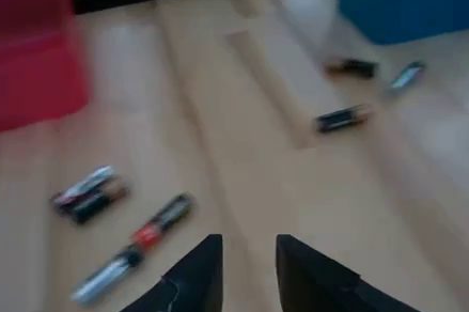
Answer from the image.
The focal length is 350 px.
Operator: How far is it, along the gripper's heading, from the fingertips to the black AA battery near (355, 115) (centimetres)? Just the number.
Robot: 20.4
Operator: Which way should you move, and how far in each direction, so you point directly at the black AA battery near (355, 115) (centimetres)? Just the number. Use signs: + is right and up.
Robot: [10.8, 1.0]
